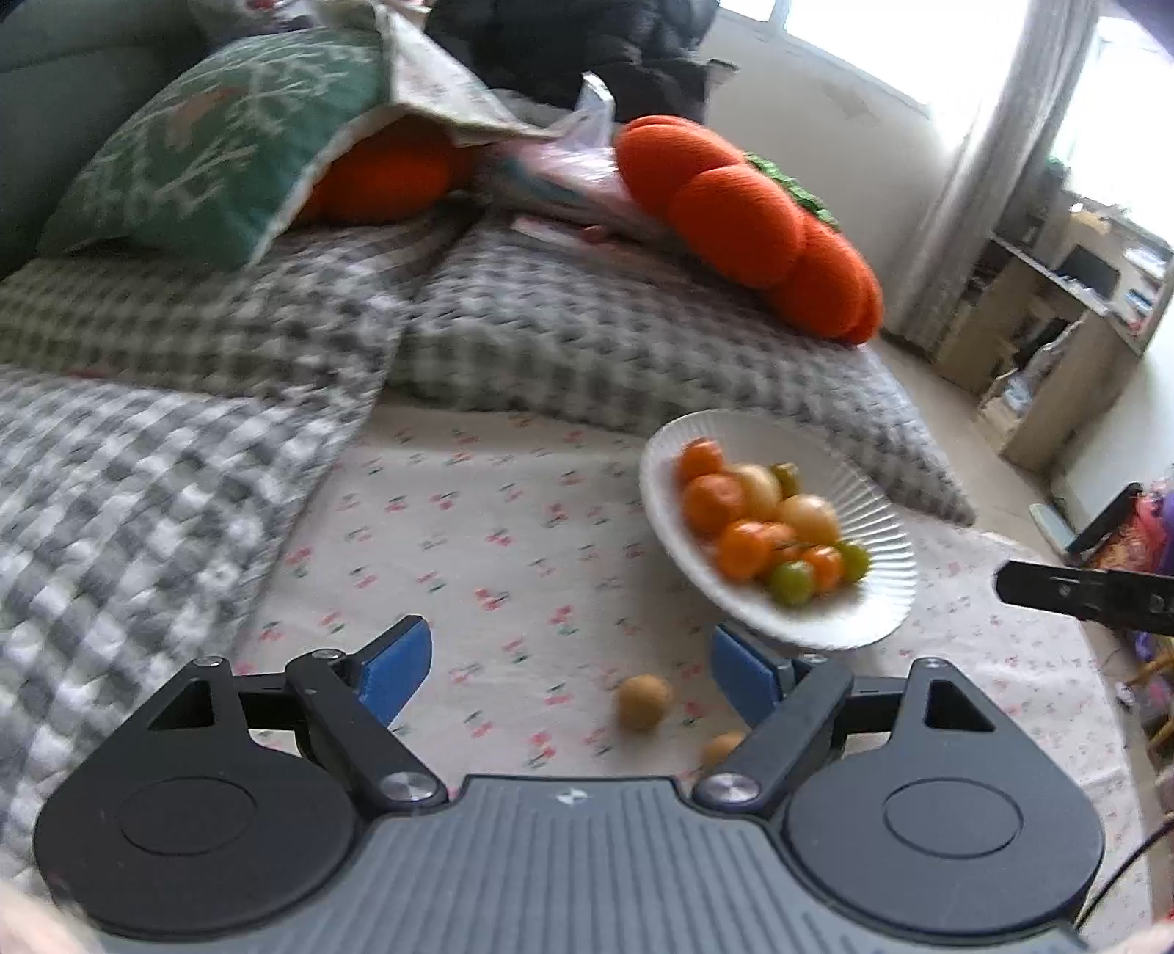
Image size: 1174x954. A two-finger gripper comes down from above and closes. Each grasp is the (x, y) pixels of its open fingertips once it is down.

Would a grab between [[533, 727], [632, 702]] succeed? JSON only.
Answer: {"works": false, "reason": "finger_hits_object"}

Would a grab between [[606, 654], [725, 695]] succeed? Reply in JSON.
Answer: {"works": false, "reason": "misses"}

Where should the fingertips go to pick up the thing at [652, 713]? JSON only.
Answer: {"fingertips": [[601, 678], [673, 739]]}

